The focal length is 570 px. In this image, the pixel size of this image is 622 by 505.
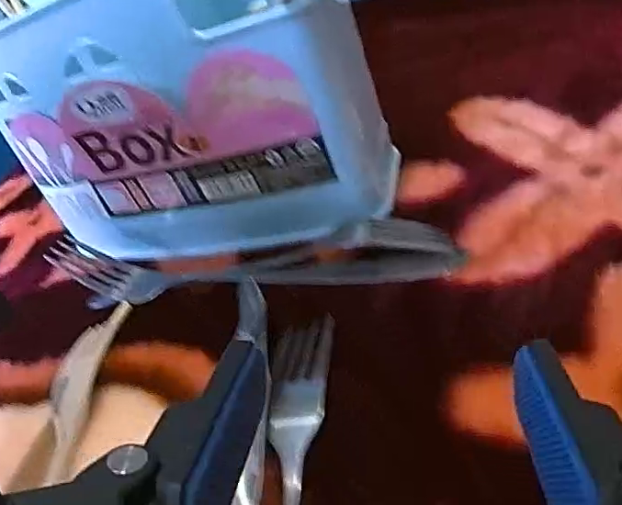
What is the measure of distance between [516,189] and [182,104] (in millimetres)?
144

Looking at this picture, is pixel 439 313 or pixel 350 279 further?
pixel 350 279

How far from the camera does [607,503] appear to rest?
67 mm

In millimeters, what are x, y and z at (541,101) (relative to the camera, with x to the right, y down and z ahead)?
(120, -79, 269)

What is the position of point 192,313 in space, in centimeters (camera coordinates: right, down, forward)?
(-5.1, 2.6, 23.5)

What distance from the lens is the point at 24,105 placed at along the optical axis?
0.23m

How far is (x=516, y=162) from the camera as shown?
0.24 m

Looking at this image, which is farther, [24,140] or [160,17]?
[24,140]

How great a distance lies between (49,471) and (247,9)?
0.706 feet

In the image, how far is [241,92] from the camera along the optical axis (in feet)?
0.68

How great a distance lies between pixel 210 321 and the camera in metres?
0.23

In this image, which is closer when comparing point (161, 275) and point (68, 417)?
point (68, 417)

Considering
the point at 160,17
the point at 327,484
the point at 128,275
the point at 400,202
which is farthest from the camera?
the point at 128,275

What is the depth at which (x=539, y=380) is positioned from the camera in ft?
0.32

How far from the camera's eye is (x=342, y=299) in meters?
0.21

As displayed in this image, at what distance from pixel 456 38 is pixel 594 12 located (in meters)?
0.10

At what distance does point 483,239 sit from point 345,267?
0.06m

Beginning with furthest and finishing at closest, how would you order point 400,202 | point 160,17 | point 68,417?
point 400,202 > point 68,417 > point 160,17

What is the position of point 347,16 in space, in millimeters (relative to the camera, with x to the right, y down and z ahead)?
(14, -98, 221)

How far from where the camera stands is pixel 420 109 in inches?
11.78

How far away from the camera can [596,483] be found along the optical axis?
0.07m

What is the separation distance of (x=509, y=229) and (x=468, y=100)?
0.349 ft
